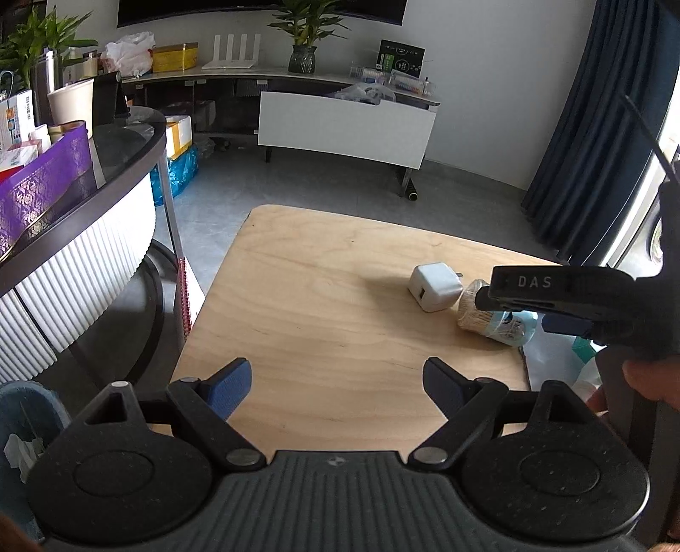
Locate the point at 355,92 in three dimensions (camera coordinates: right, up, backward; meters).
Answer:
(0.057, 0.649, -0.888)

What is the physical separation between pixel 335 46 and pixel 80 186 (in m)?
1.222

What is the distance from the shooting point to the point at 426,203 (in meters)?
1.214

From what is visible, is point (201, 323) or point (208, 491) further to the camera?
point (201, 323)

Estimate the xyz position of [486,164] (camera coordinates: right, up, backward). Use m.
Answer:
(0.742, 0.639, -1.379)

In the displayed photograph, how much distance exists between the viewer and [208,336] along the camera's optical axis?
0.227 metres

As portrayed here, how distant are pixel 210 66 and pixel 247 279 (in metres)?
1.227

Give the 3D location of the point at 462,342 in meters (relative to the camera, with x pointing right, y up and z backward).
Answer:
(0.109, -0.045, -0.262)

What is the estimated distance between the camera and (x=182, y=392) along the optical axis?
0.085m

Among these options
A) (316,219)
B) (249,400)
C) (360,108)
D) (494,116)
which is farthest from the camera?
(494,116)

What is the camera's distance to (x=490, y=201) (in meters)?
1.353

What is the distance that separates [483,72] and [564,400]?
150.0cm

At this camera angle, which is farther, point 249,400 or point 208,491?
point 249,400

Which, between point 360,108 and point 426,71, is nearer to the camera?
point 360,108

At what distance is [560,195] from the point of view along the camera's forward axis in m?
1.051

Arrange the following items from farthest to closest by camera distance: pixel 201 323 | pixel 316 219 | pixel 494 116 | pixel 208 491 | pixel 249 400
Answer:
pixel 494 116 → pixel 316 219 → pixel 201 323 → pixel 249 400 → pixel 208 491

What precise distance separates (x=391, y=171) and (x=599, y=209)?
3.048 ft

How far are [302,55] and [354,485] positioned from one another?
1269mm

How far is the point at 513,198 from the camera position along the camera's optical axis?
4.705 feet

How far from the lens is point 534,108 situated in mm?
1097

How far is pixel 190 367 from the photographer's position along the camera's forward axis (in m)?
0.206

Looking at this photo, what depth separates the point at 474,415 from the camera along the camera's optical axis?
0.247 ft

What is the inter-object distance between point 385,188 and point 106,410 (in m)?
1.283
